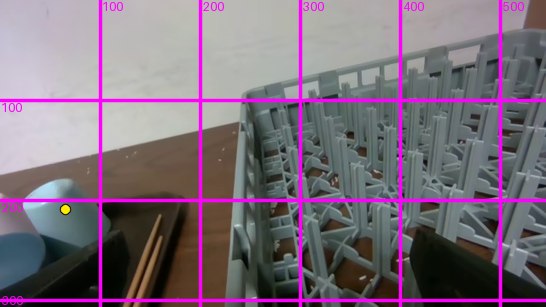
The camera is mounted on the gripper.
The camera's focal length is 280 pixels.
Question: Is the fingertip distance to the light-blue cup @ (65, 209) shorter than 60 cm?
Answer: yep

